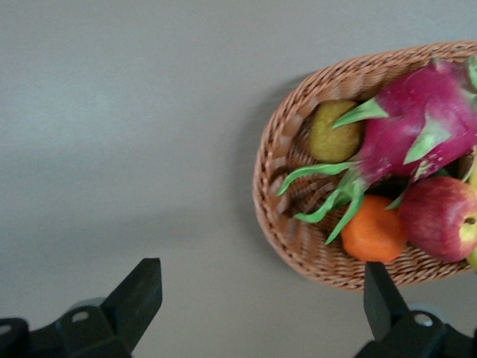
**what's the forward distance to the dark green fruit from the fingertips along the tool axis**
Still 18.1 cm.

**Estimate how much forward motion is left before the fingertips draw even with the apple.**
I'd say 11.9 cm.

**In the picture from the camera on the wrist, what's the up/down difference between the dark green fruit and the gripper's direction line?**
I'd say 5.1 cm up.

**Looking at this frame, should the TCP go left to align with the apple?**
No

